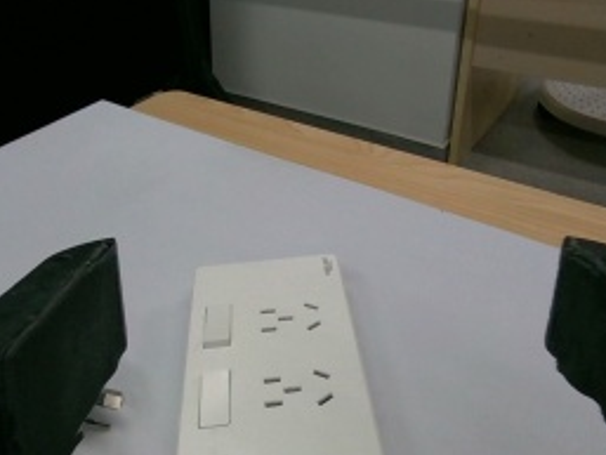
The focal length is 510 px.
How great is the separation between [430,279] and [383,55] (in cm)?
129.0

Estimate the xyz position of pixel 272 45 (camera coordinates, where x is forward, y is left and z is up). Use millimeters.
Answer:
(1683, 101, 597)

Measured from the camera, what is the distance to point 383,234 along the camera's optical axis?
35.9 centimetres

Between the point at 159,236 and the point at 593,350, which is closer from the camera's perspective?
the point at 593,350

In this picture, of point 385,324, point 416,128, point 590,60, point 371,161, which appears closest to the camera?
point 385,324

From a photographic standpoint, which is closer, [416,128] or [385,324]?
[385,324]

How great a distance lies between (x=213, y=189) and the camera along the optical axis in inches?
16.36

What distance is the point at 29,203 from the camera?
413 millimetres

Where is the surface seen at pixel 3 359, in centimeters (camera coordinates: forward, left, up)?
(6.0, 3.5, -1.6)

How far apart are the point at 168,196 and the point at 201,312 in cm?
16.2

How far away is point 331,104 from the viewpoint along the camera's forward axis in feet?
5.486

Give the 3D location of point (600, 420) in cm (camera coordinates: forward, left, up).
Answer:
(24.1, -13.9, -9.0)

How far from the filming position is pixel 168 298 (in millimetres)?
318

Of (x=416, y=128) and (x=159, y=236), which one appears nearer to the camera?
(x=159, y=236)

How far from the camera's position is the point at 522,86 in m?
1.942

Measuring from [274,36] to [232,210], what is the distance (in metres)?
1.407

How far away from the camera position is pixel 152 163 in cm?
45.3

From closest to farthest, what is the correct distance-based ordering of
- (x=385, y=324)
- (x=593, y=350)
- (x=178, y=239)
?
1. (x=593, y=350)
2. (x=385, y=324)
3. (x=178, y=239)

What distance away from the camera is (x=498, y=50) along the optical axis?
133.0 centimetres

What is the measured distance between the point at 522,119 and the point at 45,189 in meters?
1.726

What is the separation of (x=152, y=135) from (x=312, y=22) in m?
1.207

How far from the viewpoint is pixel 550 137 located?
1685 mm

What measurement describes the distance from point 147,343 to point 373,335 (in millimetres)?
128
